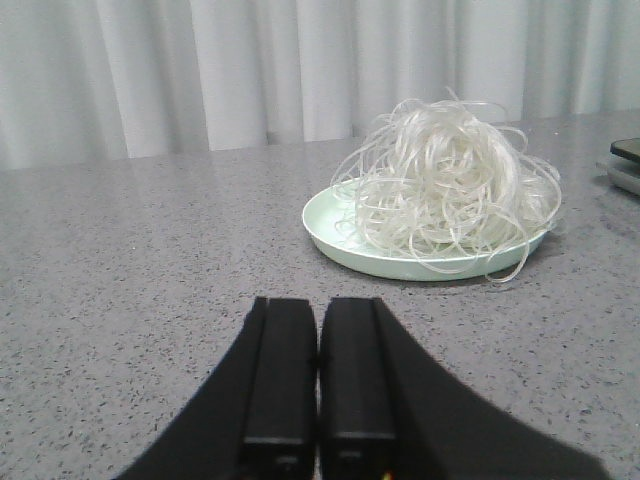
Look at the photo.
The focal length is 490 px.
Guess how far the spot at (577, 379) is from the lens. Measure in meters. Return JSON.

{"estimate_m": 0.225}

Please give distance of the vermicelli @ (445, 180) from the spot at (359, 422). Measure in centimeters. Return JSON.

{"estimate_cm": 26.2}

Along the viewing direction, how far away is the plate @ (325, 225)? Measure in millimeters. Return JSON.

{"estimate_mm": 400}

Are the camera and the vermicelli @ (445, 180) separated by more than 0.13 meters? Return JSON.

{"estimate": true}

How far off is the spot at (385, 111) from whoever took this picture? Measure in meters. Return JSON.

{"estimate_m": 0.732}

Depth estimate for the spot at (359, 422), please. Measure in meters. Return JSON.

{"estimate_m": 0.078}

